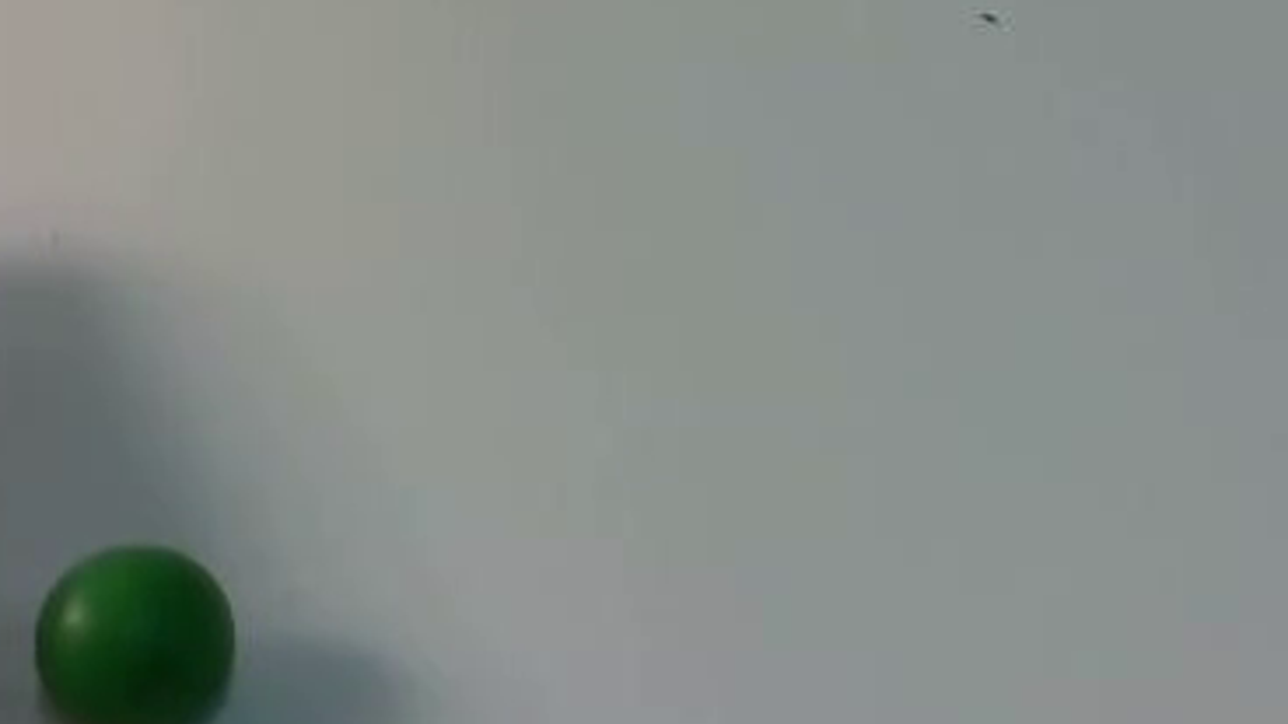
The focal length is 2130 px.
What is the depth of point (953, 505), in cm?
53.0
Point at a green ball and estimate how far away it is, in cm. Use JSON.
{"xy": [138, 624], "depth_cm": 46.6}
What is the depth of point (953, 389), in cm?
56.0
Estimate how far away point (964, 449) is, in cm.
54.4
